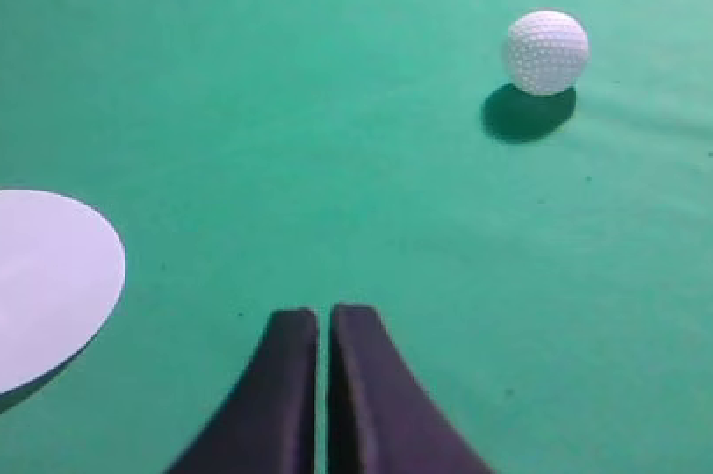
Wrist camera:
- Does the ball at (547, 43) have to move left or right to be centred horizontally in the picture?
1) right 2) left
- 2)
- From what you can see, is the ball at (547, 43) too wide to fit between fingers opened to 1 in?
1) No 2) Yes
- 2)
